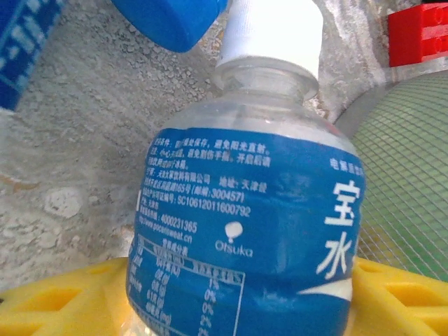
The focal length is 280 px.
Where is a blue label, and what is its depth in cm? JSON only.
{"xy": [243, 248], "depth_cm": 5.8}
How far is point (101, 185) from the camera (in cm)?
9.4
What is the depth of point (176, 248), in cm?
6.3
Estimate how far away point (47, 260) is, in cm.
8.8
